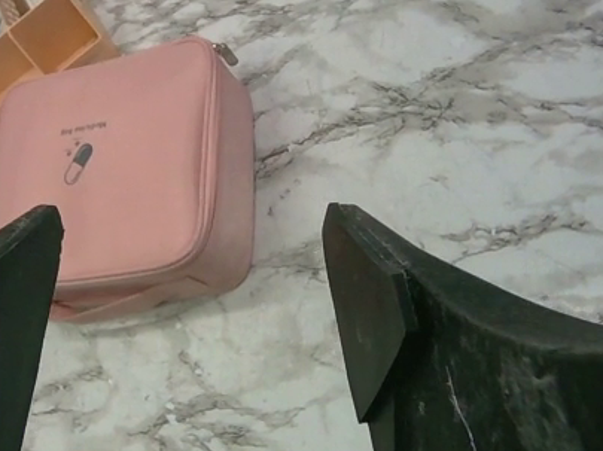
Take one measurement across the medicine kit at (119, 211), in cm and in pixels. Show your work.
Real span: about 23.6 cm
Opposite edges: (88, 66), (141, 310)
Span in the image = sqrt((141 - 88)^2 + (310 - 66)^2) = 250 px
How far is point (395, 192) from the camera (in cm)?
49.6
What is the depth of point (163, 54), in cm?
53.9
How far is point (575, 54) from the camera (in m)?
0.481
